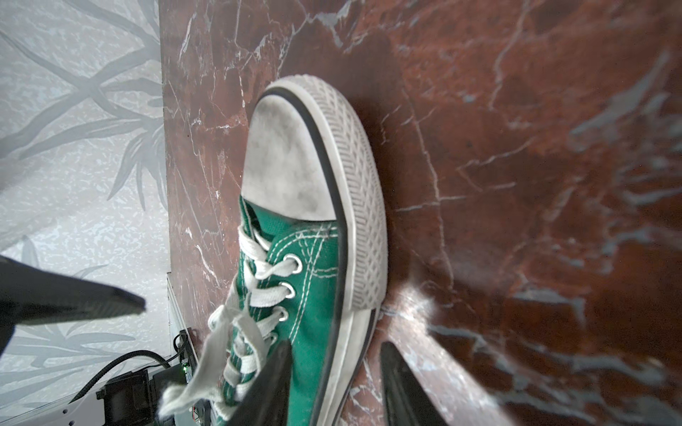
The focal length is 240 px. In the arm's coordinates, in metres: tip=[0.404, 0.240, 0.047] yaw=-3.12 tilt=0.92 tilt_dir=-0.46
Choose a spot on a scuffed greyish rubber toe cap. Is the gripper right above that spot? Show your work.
Scuffed greyish rubber toe cap: at (282, 178)
Where the gripper would land: (364, 331)
Gap right in the picture ≈ -0.023 m
Gap up in the picture ≈ 0.064 m
Picture right, in the arm's axes = (cos(yaw), sin(yaw)) = (cos(-3.12), sin(-3.12)) = (-1.000, -0.022)
Picture up, in the arm's axes = (-sin(yaw), cos(yaw)) = (0.022, -1.000)
Move = gap right · picture right + gap up · picture up = -0.023 · (-1.000, -0.022) + 0.064 · (0.022, -1.000) = (0.024, -0.063) m
Target = tip + move = (0.404, 0.240) + (0.024, -0.063) = (0.428, 0.177) m
Length of the move = √(0.024² + (-0.063)²) = 0.067 m
Lined up (within 0.02 m)? 0.067 ≥ 0.02, so no
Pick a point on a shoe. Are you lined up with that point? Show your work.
Shoe: at (309, 284)
Where the gripper would land: (364, 331)
Gap right in the picture ≈ -0.018 m
Gap up in the picture ≈ 0.019 m
Picture right, in the arm's axes = (cos(yaw), sin(yaw)) = (cos(-3.12), sin(-3.12)) = (-1.000, -0.022)
Picture up, in the arm's axes = (-sin(yaw), cos(yaw)) = (0.022, -1.000)
Move = gap right · picture right + gap up · picture up = -0.018 · (-1.000, -0.022) + 0.019 · (0.022, -1.000) = (0.018, -0.019) m
Target = tip + move = (0.404, 0.240) + (0.018, -0.019) = (0.422, 0.221) m
Length of the move = √(0.018² + (-0.019)²) = 0.026 m
Lined up (within 0.02 m)? 0.026 ≥ 0.02, so no
